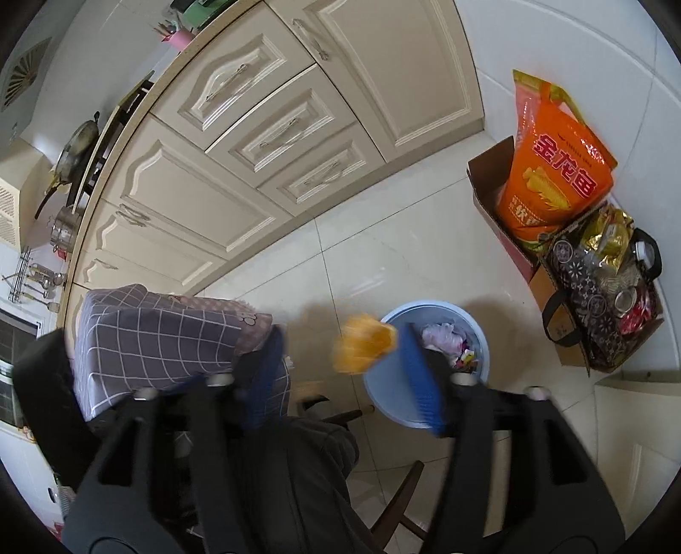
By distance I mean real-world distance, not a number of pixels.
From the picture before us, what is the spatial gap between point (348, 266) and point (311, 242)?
21.1 cm

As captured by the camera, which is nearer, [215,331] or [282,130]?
[215,331]

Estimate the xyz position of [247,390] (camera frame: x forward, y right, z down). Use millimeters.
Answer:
(71, -29, 39)

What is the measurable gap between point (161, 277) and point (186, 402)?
53.61 inches

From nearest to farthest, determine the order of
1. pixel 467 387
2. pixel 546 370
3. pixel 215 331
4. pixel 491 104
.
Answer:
pixel 467 387 → pixel 215 331 → pixel 546 370 → pixel 491 104

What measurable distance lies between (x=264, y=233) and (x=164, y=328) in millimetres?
785

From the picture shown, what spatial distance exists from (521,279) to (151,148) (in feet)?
3.73

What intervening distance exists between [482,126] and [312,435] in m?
1.06

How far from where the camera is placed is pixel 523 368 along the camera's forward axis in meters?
0.54

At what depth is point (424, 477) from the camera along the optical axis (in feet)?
1.79

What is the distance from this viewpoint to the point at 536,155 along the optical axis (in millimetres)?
411

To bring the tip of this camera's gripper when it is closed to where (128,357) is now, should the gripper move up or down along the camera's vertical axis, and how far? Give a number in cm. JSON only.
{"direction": "down", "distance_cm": 8.4}

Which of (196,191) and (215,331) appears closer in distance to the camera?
(215,331)

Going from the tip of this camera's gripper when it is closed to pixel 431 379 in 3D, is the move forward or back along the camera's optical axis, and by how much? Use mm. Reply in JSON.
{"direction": "back", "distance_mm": 51}

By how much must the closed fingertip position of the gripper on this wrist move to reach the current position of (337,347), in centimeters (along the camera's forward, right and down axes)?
(71.0, -1.6, 24.1)

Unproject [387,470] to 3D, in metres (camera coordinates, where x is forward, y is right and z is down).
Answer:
(0.608, 0.137, 0.631)

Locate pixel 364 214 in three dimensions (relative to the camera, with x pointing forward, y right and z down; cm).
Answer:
(96.2, 8.1, -18.3)

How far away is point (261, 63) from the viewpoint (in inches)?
18.78

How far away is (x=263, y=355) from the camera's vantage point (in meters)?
0.09

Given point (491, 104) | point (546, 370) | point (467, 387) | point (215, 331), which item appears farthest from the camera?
point (491, 104)

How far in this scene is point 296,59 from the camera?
19.36 inches

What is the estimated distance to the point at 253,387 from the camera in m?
0.07

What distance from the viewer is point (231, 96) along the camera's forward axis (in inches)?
20.95

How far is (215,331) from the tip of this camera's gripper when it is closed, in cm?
31.1

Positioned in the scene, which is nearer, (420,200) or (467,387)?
(467,387)

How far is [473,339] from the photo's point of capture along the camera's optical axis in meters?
0.53

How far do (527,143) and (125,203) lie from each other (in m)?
1.21
